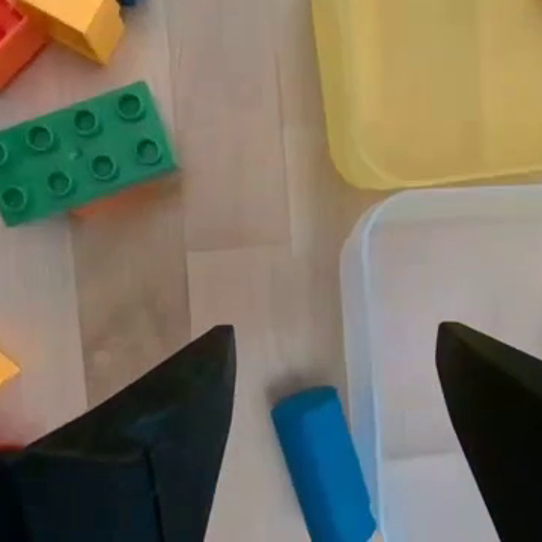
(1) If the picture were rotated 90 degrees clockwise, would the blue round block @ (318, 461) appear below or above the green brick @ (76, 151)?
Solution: Below
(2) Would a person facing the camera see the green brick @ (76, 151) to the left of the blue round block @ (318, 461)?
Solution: No
